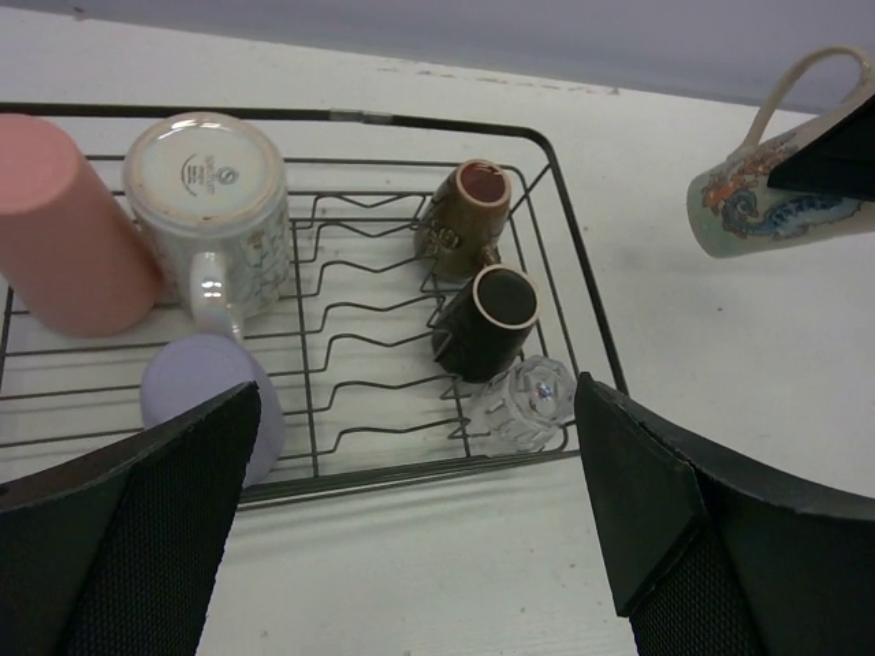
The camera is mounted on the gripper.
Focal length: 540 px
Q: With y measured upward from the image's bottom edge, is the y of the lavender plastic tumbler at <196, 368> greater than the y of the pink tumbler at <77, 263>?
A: no
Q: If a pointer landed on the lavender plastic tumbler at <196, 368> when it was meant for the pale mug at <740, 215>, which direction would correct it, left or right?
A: right
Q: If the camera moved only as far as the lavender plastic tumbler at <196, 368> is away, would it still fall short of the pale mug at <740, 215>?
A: yes
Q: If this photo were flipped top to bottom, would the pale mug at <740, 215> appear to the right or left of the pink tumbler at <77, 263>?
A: right
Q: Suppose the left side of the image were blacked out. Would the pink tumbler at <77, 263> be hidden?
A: yes
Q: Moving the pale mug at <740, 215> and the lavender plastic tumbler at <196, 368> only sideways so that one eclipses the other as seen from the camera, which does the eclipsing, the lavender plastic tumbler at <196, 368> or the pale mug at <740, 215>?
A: the lavender plastic tumbler
